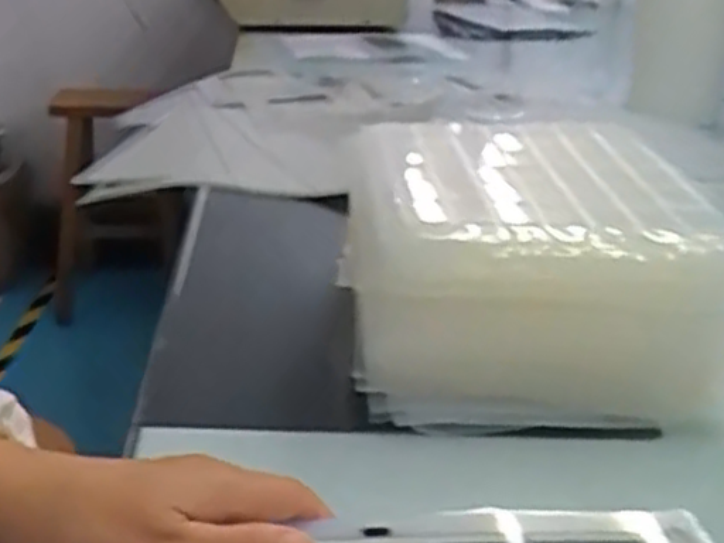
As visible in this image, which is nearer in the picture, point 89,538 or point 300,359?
point 89,538

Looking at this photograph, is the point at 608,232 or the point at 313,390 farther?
the point at 313,390

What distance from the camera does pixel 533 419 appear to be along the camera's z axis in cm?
61.9

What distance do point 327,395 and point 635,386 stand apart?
1.557 feet

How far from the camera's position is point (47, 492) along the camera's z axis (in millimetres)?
379

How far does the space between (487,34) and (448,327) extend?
2285 mm

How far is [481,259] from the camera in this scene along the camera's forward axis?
0.62 m

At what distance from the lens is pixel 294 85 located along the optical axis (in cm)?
173.5

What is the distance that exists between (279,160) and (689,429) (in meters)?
0.96

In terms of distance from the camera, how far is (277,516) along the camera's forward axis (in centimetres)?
40.3

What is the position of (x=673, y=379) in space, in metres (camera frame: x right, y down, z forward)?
(0.204, 0.071, 0.634)

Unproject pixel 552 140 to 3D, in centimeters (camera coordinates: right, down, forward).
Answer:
(16.8, -11.5, 85.1)

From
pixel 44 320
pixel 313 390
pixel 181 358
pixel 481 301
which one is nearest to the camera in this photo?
pixel 481 301

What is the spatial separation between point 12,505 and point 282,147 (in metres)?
1.18

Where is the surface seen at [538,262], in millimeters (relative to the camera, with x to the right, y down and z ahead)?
(114, -6, 624)

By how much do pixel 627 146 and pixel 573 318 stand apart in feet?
0.74

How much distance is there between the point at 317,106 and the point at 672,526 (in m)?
1.23

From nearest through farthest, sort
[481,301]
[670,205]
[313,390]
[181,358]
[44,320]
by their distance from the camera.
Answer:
1. [481,301]
2. [670,205]
3. [313,390]
4. [181,358]
5. [44,320]

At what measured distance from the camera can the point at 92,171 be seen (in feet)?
3.70

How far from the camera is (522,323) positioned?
24.44 inches

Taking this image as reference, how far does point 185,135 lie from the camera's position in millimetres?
1584

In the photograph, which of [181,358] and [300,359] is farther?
[181,358]

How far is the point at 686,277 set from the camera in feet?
2.00
